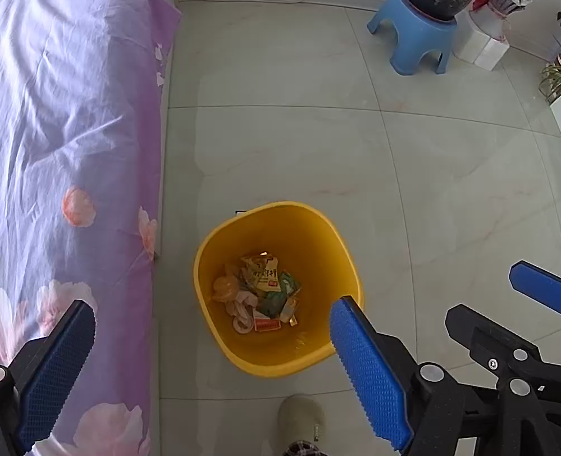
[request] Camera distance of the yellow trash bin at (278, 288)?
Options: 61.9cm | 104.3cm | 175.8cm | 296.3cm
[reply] 61.9cm
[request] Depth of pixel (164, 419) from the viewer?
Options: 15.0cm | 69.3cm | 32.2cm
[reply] 69.3cm
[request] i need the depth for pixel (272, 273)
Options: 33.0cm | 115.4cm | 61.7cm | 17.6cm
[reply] 61.7cm
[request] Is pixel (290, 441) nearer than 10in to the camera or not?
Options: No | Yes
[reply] No
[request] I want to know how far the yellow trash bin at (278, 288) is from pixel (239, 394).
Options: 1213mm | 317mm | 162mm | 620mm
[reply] 317mm
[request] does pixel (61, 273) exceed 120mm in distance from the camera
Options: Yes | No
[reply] Yes
